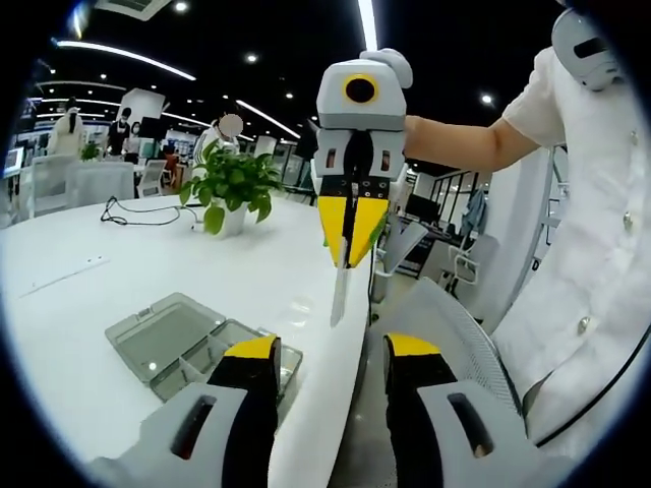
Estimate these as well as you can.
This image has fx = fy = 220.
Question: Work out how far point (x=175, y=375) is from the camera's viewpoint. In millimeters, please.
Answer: About 152 mm from the camera.

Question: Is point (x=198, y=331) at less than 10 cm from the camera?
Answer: No

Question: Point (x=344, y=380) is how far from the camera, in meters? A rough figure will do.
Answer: Maybe 0.26 m.

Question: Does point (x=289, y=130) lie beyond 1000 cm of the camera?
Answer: No

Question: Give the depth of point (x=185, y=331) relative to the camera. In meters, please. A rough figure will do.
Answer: Depth: 0.22 m.

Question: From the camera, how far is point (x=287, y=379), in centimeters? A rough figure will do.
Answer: I'd say 19 cm.

